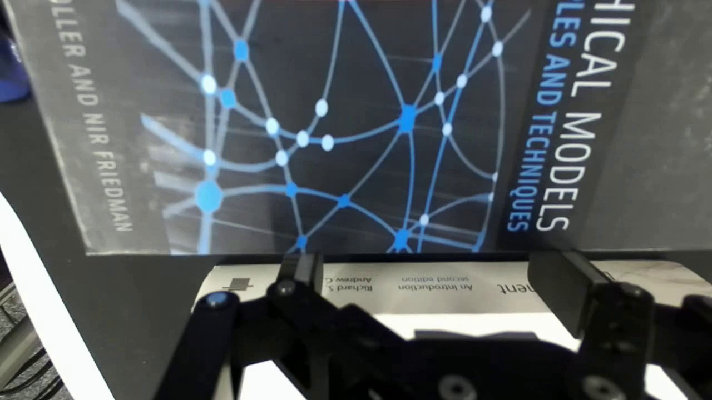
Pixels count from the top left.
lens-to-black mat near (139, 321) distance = 20.8 centimetres
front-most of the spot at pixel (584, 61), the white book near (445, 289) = the spot at pixel (584, 61)
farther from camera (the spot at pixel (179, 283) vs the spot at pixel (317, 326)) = the spot at pixel (179, 283)
